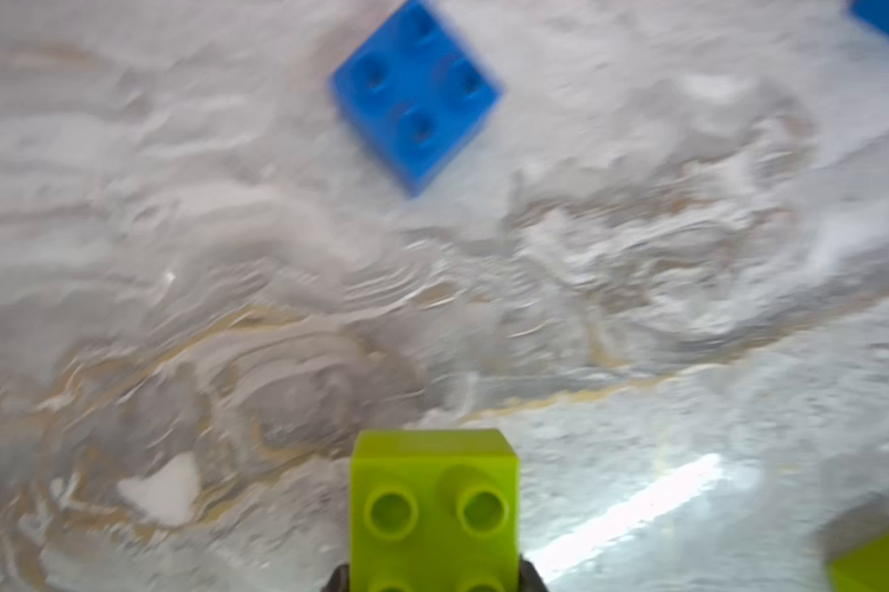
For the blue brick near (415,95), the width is 3.3 cm.
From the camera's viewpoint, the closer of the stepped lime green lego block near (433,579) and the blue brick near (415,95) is the stepped lime green lego block.
